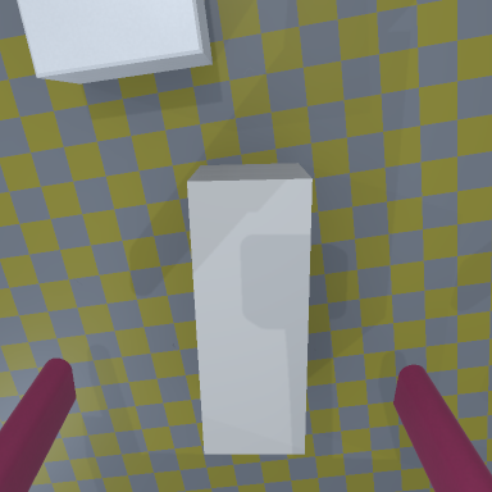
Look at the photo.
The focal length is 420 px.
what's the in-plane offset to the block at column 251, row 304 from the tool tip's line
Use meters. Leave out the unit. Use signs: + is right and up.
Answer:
0.005, 0.032
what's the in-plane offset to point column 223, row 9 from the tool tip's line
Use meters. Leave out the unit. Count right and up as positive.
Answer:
-0.004, 0.111
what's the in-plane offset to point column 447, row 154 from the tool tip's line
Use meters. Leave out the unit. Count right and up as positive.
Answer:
0.069, 0.069
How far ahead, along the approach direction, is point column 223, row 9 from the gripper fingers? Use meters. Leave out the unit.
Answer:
0.032
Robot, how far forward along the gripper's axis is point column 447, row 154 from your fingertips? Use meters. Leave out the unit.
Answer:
0.028
